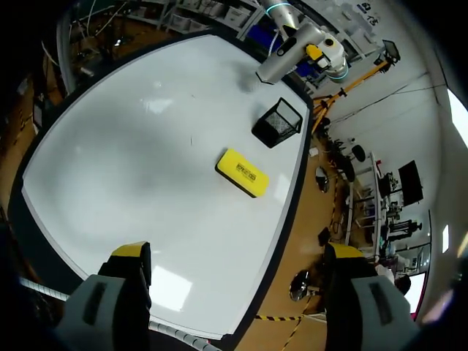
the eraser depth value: 11.6 in
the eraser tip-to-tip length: 4.5 in
